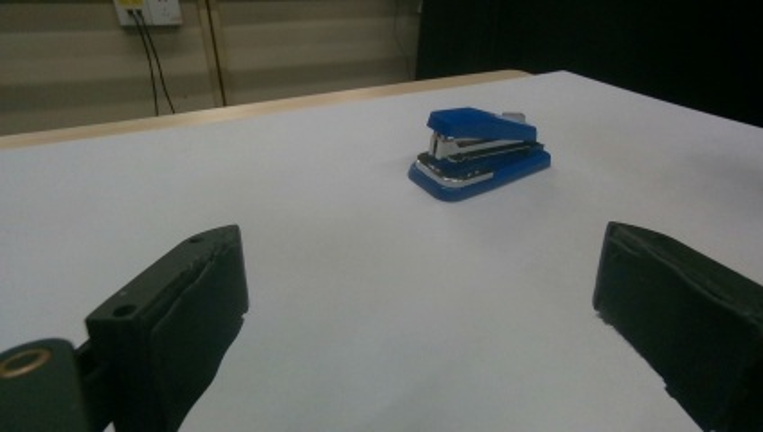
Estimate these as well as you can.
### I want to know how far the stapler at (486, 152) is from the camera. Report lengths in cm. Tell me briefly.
32.1 cm, roughly.

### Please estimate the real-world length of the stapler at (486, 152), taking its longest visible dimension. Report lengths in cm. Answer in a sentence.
It comes to about 11.3 cm.

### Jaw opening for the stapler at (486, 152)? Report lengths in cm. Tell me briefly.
Looks like 6.8 cm.

